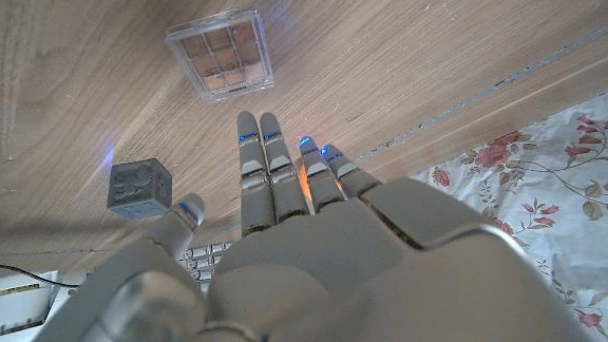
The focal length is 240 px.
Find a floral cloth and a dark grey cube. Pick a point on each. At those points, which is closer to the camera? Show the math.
Floral cloth: at (543, 179), depth ≈ 46.2 cm
Dark grey cube: at (139, 187), depth ≈ 29.3 cm
Comparison: 29.3 < 46.2
Closer to the camera: dark grey cube
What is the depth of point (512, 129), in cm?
51.2
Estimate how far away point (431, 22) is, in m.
0.22
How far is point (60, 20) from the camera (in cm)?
15.7
